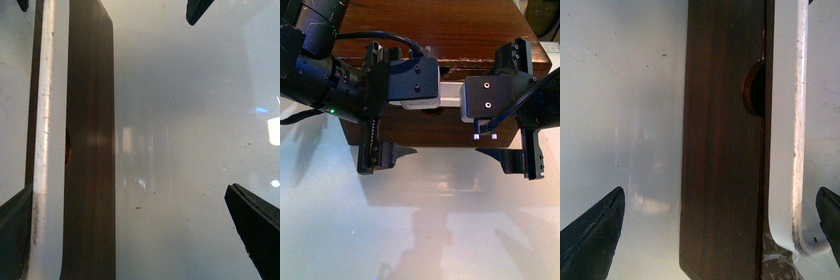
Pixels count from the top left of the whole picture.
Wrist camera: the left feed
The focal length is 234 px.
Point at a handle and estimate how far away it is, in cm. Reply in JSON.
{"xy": [49, 117], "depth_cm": 9.9}
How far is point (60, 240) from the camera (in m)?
0.098
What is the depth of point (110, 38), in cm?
28.8
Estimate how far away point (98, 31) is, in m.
0.247
